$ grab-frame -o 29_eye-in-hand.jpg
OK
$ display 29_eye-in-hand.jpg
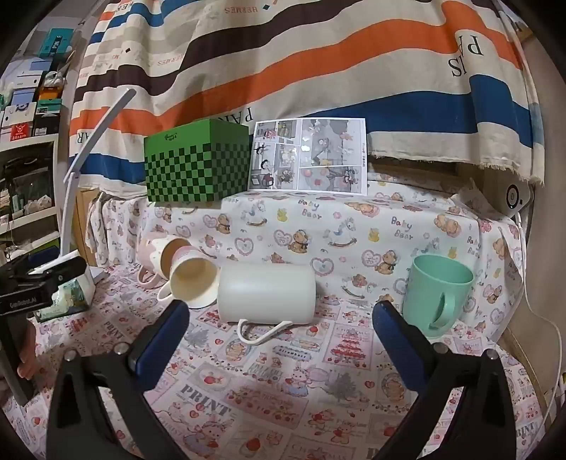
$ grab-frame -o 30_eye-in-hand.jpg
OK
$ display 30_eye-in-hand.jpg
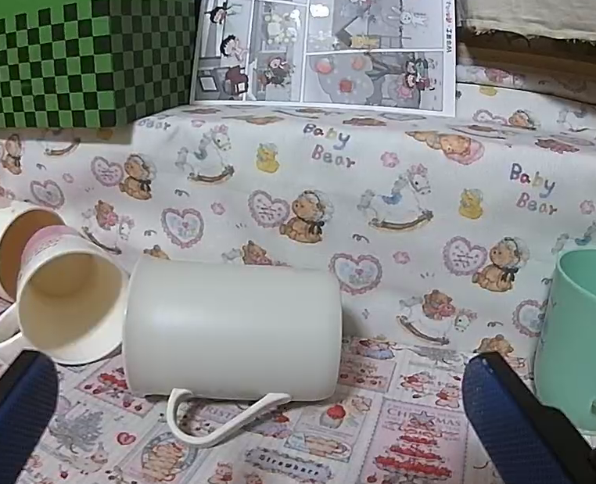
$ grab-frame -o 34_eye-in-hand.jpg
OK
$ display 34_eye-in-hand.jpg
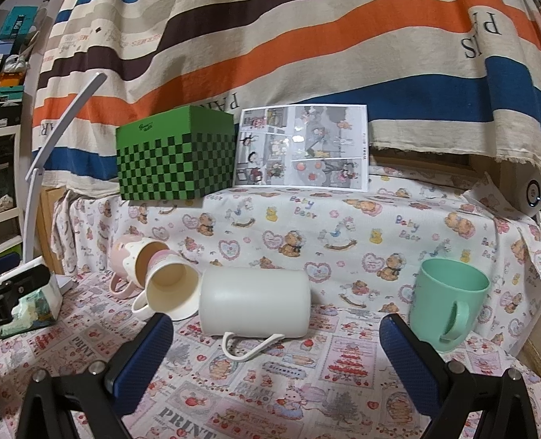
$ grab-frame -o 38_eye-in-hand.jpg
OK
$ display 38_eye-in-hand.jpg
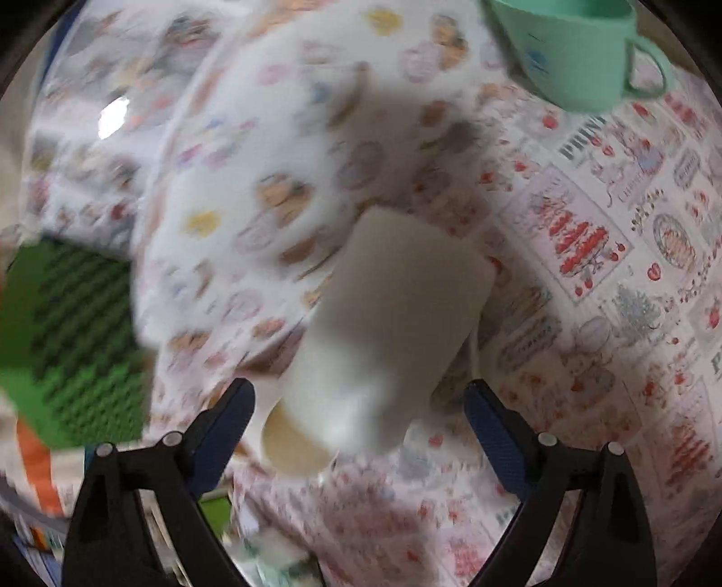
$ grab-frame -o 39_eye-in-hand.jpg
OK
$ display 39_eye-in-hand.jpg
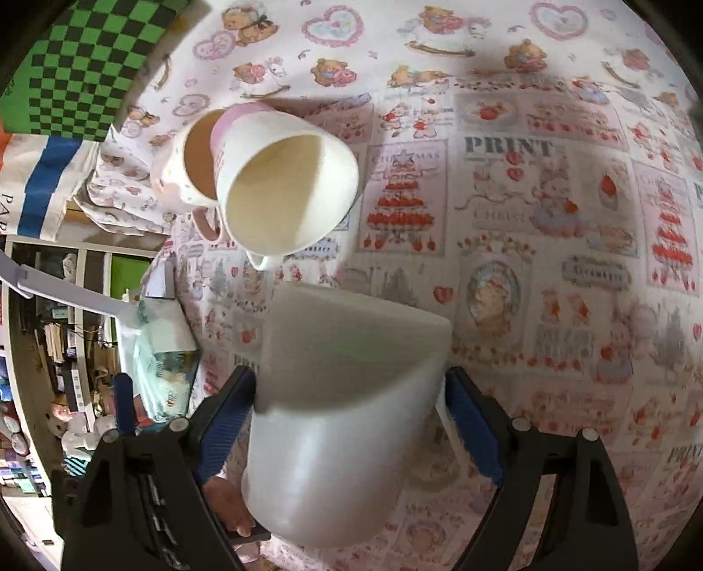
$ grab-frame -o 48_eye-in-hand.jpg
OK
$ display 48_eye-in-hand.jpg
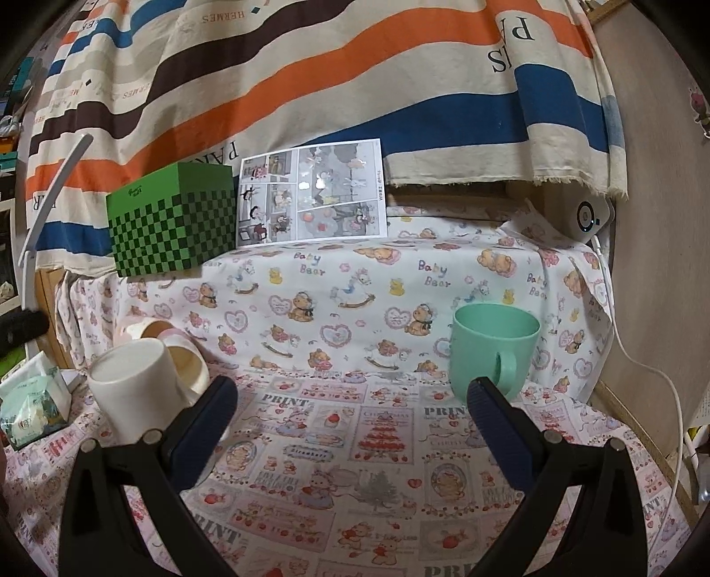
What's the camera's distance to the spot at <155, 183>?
24.7 centimetres

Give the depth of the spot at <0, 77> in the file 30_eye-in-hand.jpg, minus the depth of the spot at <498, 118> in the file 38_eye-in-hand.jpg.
17.1 centimetres

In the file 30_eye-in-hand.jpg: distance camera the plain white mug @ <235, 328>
23.4 centimetres

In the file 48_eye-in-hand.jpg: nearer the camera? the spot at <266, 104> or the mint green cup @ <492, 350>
the mint green cup @ <492, 350>

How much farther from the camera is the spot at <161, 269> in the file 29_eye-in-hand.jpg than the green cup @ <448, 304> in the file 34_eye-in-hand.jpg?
14.1 centimetres

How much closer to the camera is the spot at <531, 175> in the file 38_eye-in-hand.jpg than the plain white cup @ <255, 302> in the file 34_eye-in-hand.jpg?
8.9 centimetres

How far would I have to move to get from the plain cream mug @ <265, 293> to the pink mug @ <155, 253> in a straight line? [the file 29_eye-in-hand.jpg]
22.1 centimetres

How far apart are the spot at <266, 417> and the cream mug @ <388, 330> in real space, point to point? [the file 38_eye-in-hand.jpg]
11.3 centimetres

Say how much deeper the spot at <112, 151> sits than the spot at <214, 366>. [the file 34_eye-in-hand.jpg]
22.0 centimetres

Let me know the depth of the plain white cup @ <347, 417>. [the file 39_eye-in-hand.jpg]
8.7 centimetres

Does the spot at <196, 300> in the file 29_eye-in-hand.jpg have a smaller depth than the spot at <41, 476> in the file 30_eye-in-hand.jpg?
no

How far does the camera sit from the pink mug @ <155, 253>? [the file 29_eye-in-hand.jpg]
32.7 centimetres

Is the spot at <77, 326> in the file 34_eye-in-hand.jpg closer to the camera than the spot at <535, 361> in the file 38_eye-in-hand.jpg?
no

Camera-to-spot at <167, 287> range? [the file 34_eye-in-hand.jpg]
31.9 centimetres

